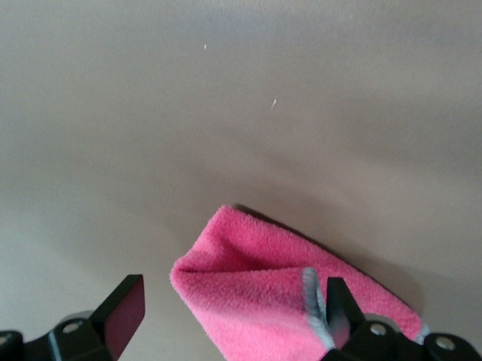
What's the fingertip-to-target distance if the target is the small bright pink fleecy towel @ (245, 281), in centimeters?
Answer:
1.2
